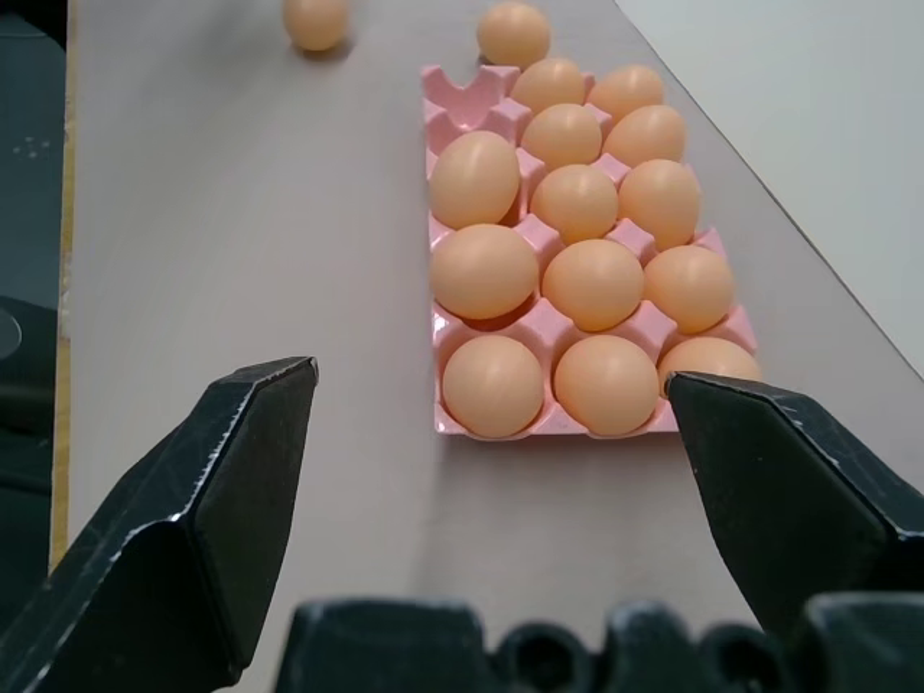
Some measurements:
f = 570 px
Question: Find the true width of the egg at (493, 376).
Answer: 3.8 cm

